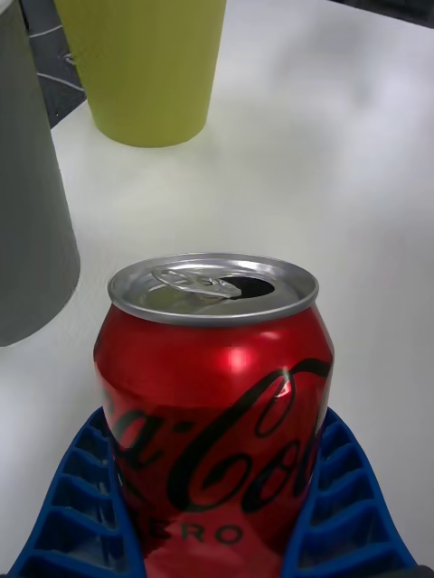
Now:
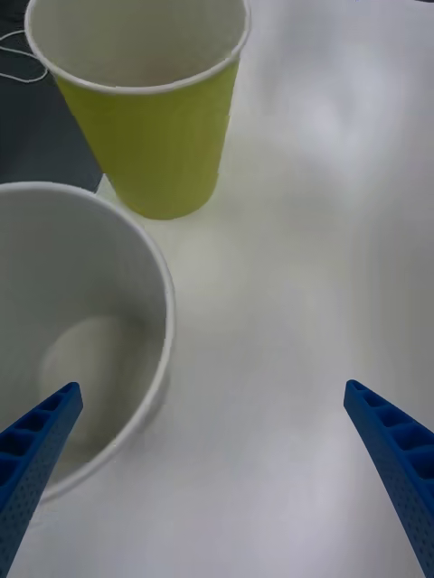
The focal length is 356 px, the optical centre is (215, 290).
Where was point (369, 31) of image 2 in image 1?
[400, 47]
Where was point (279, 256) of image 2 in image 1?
[250, 205]
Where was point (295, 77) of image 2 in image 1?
[314, 65]
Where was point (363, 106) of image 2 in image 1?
[381, 100]
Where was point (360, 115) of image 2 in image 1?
[376, 106]
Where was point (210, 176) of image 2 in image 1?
[189, 100]
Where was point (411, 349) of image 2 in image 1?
[390, 335]
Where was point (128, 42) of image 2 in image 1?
out of view
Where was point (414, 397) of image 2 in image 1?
[383, 393]
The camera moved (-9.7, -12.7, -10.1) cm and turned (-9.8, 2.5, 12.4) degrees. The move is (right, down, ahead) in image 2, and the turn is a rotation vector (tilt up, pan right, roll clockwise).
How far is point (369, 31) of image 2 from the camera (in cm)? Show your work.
In image 1: (400, 47)
Lens distortion: too large to triangulate
Depth by eye ≈ 69.9 cm
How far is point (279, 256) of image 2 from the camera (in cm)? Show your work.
In image 1: (250, 205)
Lens distortion: small
Without the rotation = (250, 205) rotated by (9.8, -2.5, -12.4) degrees = (209, 134)
Disparity in y = 134 − 256 = -122 px
Pixels from centre = 134 − 290 = -156 px
Depth = (focal length × move down − pixels from centre × move ahead) ÷ disparity = (356 × (-12.7) − (-156) × (-10.1)) ÷ (-122) = (-4521.2 − 1575.6) ÷ (-122) = -6096.8 ÷ (-122) = 50.0 cm
